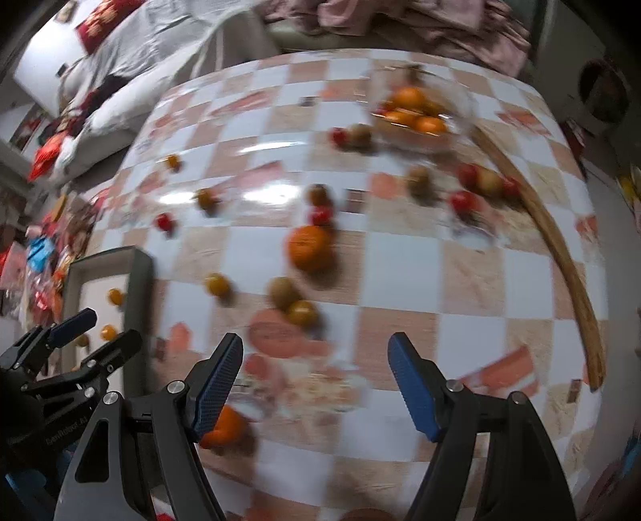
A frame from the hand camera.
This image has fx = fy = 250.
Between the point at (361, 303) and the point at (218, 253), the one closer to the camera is the point at (361, 303).
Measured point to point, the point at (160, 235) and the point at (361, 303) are 241 mm apart.
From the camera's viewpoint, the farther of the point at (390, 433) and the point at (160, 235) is the point at (160, 235).
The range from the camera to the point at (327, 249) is 185 mm.
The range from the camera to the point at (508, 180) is 171 mm.
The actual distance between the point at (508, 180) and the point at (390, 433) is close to 251 mm.
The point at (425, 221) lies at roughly 197 mm from the camera.
